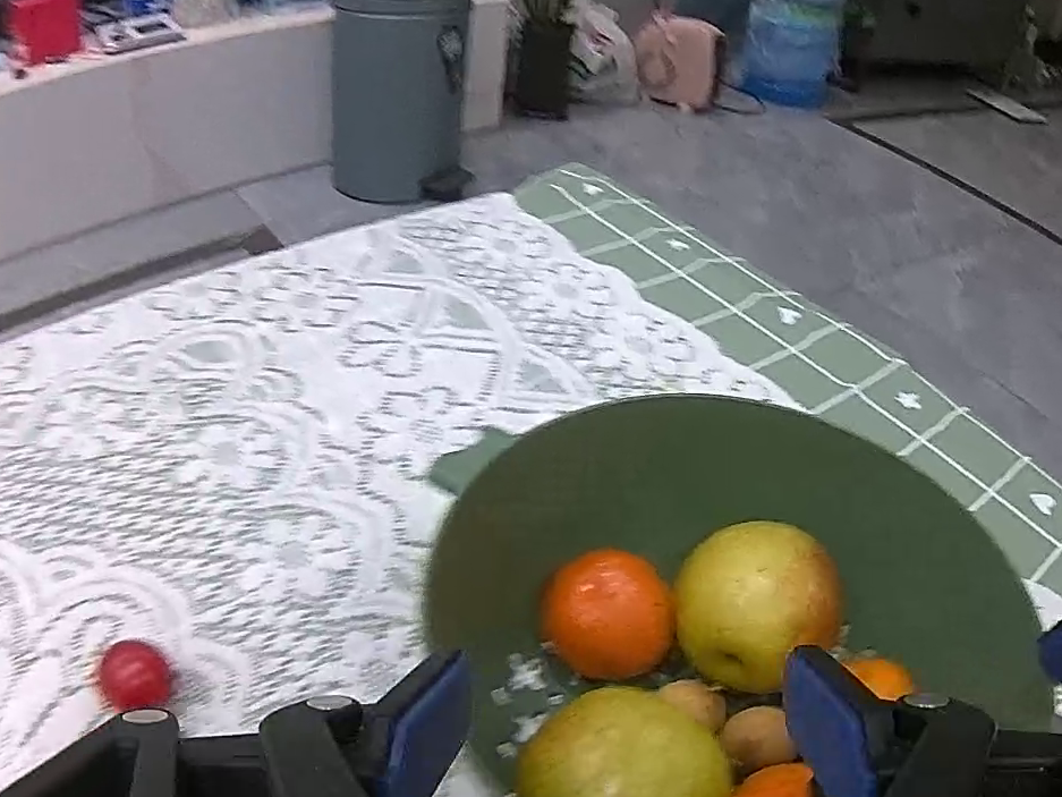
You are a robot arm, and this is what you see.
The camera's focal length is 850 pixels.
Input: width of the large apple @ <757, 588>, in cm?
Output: 5.9
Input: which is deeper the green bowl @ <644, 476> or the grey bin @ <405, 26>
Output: grey bin
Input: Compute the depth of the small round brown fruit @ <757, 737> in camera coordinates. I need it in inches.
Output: 10.8
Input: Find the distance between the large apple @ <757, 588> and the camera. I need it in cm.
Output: 28.4
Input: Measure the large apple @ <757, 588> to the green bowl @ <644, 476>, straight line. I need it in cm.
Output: 6.3
